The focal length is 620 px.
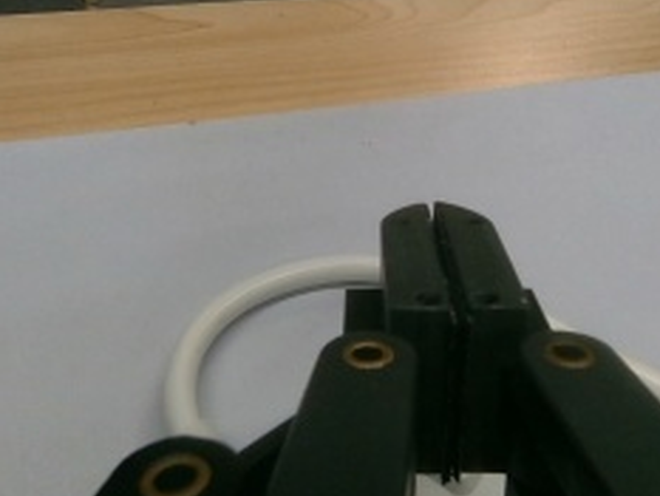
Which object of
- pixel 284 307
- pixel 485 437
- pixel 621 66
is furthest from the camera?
pixel 621 66

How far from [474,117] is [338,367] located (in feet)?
0.533

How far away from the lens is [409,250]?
9.1cm

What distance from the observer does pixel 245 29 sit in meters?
0.267

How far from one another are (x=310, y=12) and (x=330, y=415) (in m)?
0.248

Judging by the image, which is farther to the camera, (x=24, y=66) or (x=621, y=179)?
(x=24, y=66)

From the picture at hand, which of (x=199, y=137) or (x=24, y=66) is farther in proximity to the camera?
(x=24, y=66)

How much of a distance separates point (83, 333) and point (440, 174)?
0.370 feet

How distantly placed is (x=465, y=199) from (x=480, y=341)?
4.68 inches

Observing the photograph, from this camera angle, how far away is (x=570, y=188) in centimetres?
19.5

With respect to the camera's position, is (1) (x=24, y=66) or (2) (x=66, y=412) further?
(1) (x=24, y=66)

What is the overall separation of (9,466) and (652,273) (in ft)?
0.569

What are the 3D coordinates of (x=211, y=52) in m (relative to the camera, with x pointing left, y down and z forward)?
(0.049, -0.081, 0.256)

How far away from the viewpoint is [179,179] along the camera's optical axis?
0.187m

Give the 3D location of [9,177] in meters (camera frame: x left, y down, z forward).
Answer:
(0.093, -0.021, 0.183)

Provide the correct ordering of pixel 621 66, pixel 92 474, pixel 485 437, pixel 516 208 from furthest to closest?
pixel 621 66
pixel 516 208
pixel 92 474
pixel 485 437

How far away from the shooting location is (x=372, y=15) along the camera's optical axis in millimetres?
279

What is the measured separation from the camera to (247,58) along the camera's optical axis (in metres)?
0.255

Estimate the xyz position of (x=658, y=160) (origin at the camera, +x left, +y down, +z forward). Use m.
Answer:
(-0.114, -0.030, 0.205)

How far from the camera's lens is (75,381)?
5.87 inches

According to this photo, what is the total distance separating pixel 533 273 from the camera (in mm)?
174

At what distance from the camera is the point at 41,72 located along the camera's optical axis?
24.1 cm

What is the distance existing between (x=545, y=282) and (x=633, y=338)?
0.028 m
